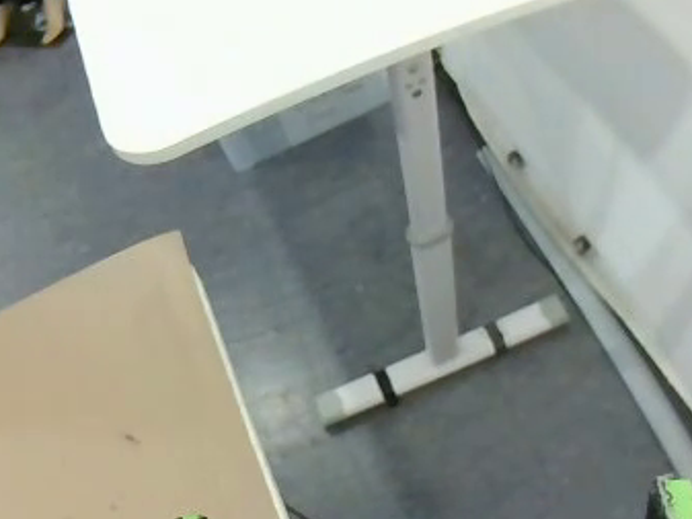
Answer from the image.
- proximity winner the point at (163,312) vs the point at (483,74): The point at (163,312).
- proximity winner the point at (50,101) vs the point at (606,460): The point at (606,460).
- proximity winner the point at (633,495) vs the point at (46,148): The point at (633,495).
